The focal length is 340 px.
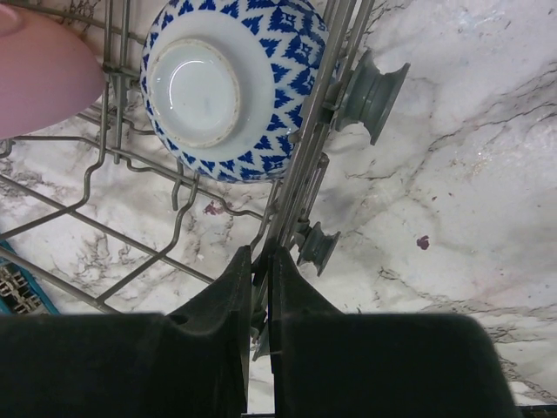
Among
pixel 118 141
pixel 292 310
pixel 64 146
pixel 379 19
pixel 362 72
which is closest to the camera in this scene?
pixel 292 310

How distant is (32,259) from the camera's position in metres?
0.367

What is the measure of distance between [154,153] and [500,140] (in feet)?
0.745

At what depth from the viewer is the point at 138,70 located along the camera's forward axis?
238mm

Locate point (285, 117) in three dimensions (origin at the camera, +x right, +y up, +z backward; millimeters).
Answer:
(2, 43, -158)

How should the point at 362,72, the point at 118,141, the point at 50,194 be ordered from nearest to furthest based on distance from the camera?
the point at 362,72, the point at 118,141, the point at 50,194

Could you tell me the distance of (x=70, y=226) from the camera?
1.066 ft

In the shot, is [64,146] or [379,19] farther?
[64,146]

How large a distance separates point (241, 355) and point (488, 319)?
0.659 ft

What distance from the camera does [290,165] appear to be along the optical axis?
14.3 cm

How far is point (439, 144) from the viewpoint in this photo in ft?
0.626

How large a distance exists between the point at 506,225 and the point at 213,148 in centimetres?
17.1

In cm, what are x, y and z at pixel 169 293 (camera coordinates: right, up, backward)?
(-10.3, -7.6, -31.4)

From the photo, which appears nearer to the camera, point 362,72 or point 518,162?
point 362,72

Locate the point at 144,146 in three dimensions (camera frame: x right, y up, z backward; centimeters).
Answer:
(-10.4, 4.9, -25.9)

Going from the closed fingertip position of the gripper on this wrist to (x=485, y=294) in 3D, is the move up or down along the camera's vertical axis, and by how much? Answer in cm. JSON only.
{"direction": "down", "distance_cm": 3.3}

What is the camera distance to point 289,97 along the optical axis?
0.154 metres

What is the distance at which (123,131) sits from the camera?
0.853 ft

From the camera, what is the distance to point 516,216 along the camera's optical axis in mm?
191

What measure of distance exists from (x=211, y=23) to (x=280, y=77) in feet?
0.126

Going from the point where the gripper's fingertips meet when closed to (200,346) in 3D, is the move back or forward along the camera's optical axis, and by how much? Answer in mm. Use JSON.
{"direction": "back", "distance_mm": 102}

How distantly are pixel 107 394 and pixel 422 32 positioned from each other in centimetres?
20.0

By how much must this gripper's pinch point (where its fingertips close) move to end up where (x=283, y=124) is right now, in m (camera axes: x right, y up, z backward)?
(0.007, 0.060, -0.011)

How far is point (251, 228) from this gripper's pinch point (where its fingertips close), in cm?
10.7

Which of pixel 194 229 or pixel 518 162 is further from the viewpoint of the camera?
pixel 194 229

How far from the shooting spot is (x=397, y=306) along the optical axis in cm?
23.9
